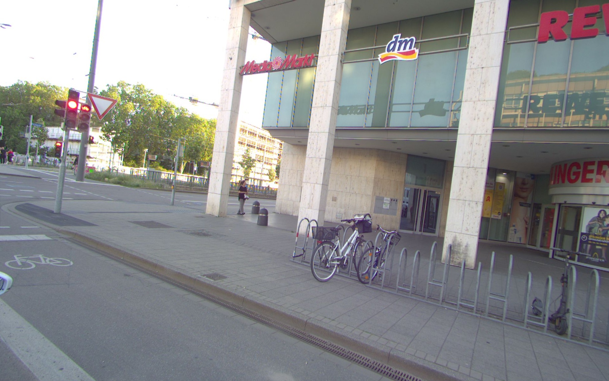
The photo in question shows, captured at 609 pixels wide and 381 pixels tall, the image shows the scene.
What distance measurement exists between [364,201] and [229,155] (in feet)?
24.6

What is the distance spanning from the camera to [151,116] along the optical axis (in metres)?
77.3

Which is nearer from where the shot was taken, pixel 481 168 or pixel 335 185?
pixel 481 168

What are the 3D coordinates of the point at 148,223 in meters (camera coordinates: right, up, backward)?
(-5.01, -0.77, -9.95)

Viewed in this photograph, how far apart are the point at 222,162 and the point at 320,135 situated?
5092 millimetres

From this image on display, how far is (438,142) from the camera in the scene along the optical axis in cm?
1310

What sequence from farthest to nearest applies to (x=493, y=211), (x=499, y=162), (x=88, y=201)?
(x=493, y=211) → (x=499, y=162) → (x=88, y=201)

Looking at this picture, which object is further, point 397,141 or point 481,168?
point 397,141

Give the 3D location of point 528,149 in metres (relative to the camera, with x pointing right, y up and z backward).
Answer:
(8.77, 1.86, -12.31)

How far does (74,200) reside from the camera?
13.6m

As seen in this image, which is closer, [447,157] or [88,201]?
[88,201]

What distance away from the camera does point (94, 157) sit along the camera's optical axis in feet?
195

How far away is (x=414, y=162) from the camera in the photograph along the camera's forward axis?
19.6 meters

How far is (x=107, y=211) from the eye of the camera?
11.5m

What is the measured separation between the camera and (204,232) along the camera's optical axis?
992 cm

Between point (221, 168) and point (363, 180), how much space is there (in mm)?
7537

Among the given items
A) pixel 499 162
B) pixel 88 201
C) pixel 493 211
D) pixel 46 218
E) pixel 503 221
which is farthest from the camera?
pixel 503 221

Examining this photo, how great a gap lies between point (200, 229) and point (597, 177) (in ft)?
48.4

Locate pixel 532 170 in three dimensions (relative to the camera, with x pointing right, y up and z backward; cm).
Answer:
(1217, 148, -1683)

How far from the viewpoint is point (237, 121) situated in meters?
14.3

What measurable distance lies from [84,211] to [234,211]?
7.69 metres

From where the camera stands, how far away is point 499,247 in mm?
16026

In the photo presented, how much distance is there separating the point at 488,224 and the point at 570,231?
4.74 metres
